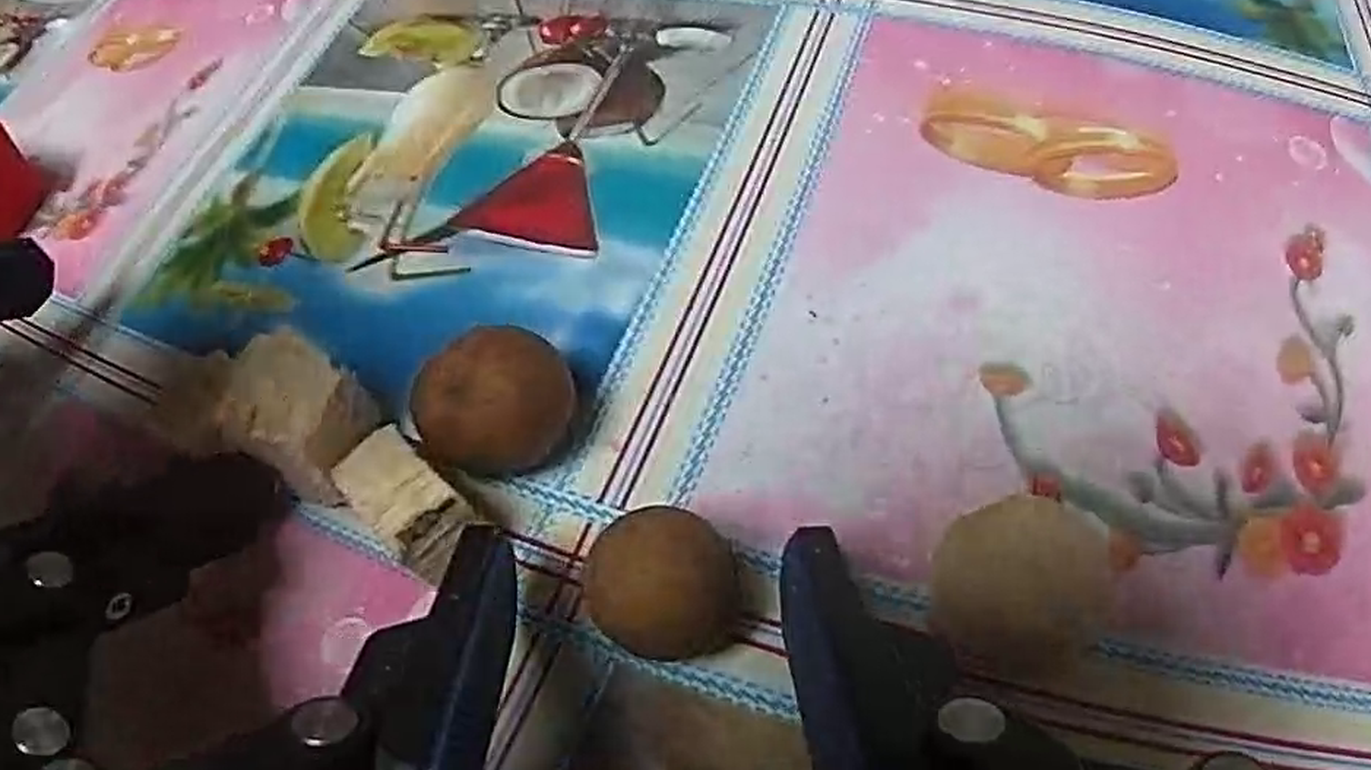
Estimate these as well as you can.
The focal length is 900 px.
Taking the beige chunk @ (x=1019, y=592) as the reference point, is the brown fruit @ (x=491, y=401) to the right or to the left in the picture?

left

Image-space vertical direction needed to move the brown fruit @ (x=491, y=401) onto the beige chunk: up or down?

down

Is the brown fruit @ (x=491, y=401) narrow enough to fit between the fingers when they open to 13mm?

Nope

